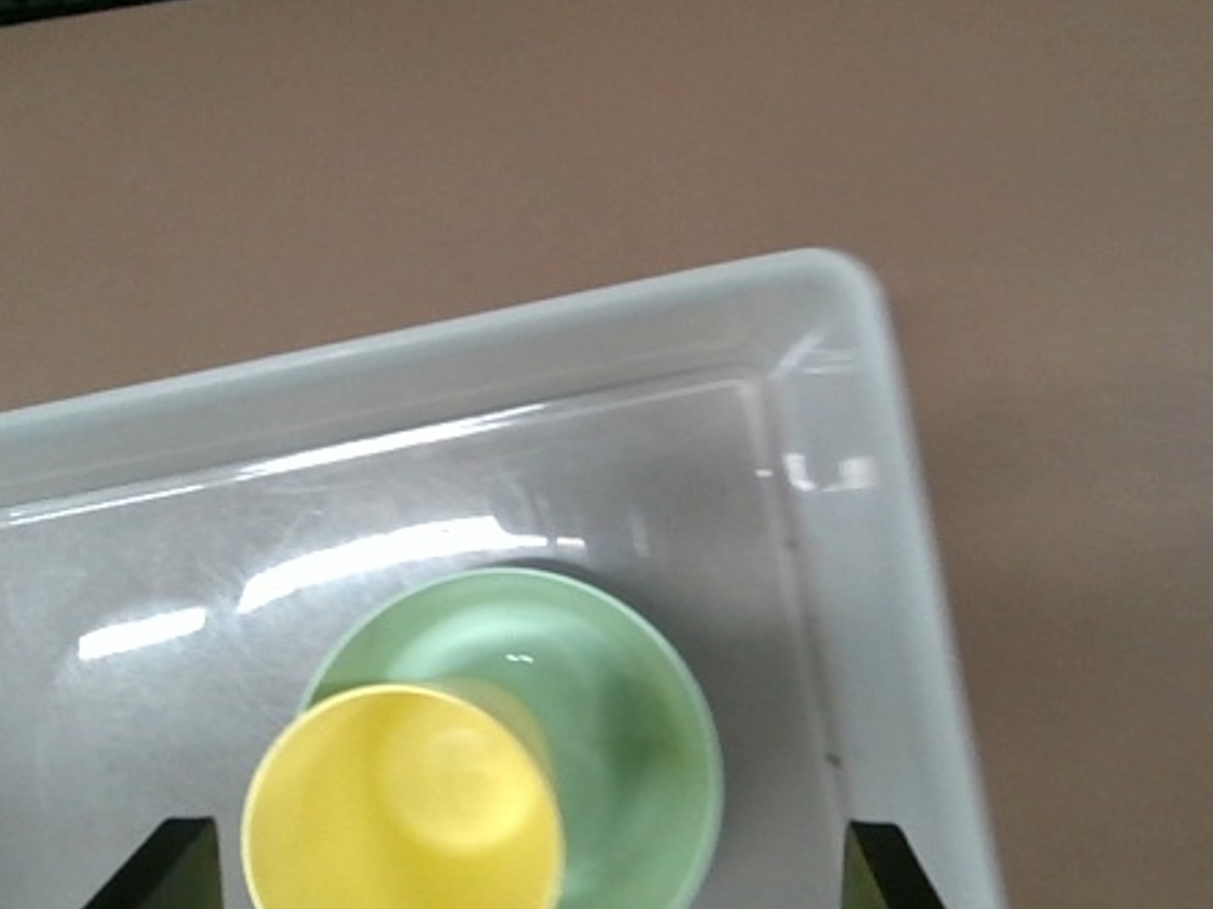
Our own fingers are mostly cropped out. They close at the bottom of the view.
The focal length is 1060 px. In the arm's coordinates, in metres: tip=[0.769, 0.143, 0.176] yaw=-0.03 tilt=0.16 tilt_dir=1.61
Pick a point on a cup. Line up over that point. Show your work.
Cup: at (397, 844)
Where the gripper would land: (574, 725)
Offset right in the image: about -0.053 m
Offset up in the image: about -0.033 m
Image right, in the arm's axes = (cos(yaw), sin(yaw)) = (cos(-0.03), sin(-0.03)) = (1.000, -0.030)
Image up, in the arm's axes = (-sin(yaw), cos(yaw)) = (0.030, 1.000)
Move = offset right * image right + offset up * image up = -0.053 * (1.000, -0.030) + (-0.033) * (0.030, 1.000) = (-0.054, -0.031) m
Goal = tip + move = (0.769, 0.143) + (-0.054, -0.031) = (0.715, 0.112) m
Distance to move = sqrt((-0.054)^2 + (-0.031)^2) = 0.062 m
Lined up before moving (within 0.02 m)? 0.062 >= 0.02, so no
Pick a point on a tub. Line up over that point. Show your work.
Tub: at (867, 369)
Where the gripper would land: (574, 725)
Offset right in the image: about 0.073 m
Offset up in the image: about 0.093 m
Image right, in the arm's axes = (cos(yaw), sin(yaw)) = (cos(-0.03), sin(-0.03)) = (1.000, -0.030)
Image up, in the arm's axes = (-sin(yaw), cos(yaw)) = (0.030, 1.000)
Move = offset right * image right + offset up * image up = 0.073 * (1.000, -0.030) + 0.093 * (0.030, 1.000) = (0.076, 0.091) m
Goal = tip + move = (0.769, 0.143) + (0.076, 0.091) = (0.845, 0.234) m
Distance to move = sqrt(0.076^2 + 0.091^2) = 0.119 m
Lined up before moving (within 0.02 m)? 0.119 >= 0.02, so no
